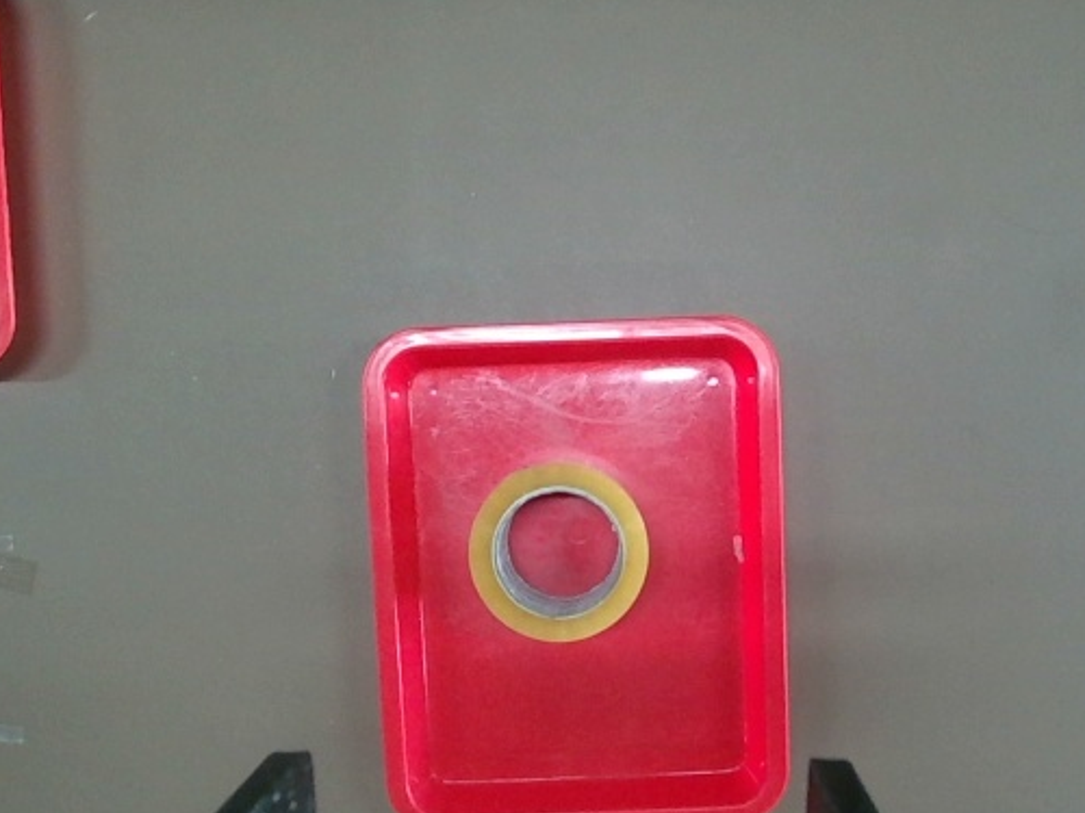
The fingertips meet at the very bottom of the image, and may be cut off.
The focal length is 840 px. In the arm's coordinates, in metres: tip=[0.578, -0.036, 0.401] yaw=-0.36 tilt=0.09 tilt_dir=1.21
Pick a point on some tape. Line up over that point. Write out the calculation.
Tape: at (560, 553)
Spot straight below the gripper: (603, 543)
Gap right in the image ≈ -0.029 m
Gap up in the image ≈ -0.006 m
Image right, in the arm's axes = (cos(yaw), sin(yaw)) = (cos(-0.36), sin(-0.36)) = (0.936, -0.352)
Image up, in the arm's axes = (-sin(yaw), cos(yaw)) = (0.352, 0.936)
Move = gap right × image right + gap up × image up = -0.029 × (0.936, -0.352) + (-0.006) × (0.352, 0.936) = (-0.029, 0.005) m
New position = tip + move = (0.578, -0.036) + (-0.029, 0.005) = (0.549, -0.031) m
Length of the move = √((-0.029)² + 0.005²) = 0.029 m
Lined up to begin with (within 0.02 m)? 0.029 ≥ 0.02, so no
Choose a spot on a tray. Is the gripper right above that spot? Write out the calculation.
Tray: at (445, 710)
Spot straight below the gripper: (603, 543)
Gap right in the image ≈ -0.109 m
Gap up in the image ≈ -0.113 m
Image right, in the arm's axes = (cos(yaw), sin(yaw)) = (cos(-0.36), sin(-0.36)) = (0.936, -0.352)
Image up, in the arm's axes = (-sin(yaw), cos(yaw)) = (0.352, 0.936)
Move = gap right × image right + gap up × image up = -0.109 × (0.936, -0.352) + (-0.113) × (0.352, 0.936) = (-0.142, -0.067) m
New position = tip + move = (0.578, -0.036) + (-0.142, -0.067) = (0.436, -0.103) m
Length of the move = √((-0.142)² + (-0.067)²) = 0.157 m
Lined up (within 0.02 m)? 0.157 ≥ 0.02, so no
